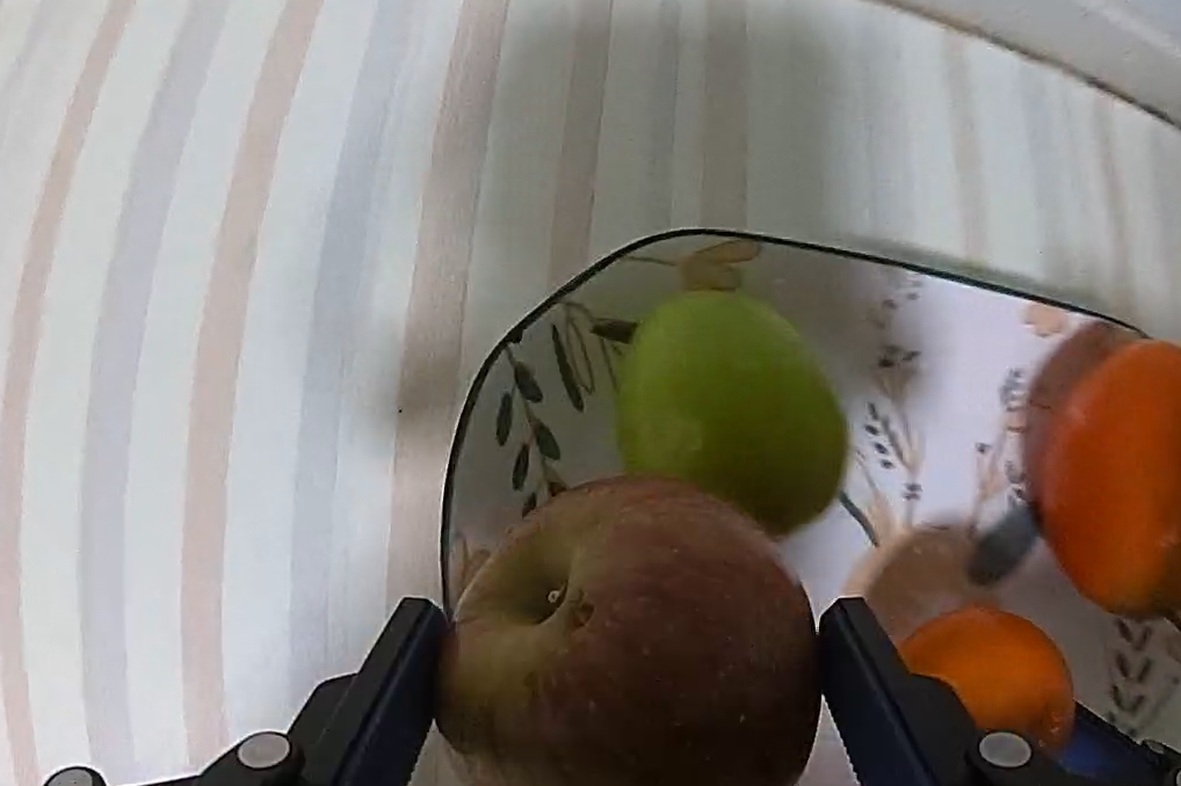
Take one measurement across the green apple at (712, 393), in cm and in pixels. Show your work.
True size ≈ 5.4 cm
Opposite edges: (625, 355), (846, 451)
Size in the image = √((846 - 625)² + (451 - 355)²) = 241 px
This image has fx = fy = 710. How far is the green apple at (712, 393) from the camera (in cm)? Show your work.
Depth = focal length · true size / size in the image = 710 · 5.4 / 241 = 15.9 cm
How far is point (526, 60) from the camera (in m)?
0.201
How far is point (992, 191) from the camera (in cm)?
22.8
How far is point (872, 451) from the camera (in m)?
0.202
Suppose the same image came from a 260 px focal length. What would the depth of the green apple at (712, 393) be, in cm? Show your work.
Depth = focal length · true size / size in the image = 260 · 5.4 / 241 = 5.8 cm
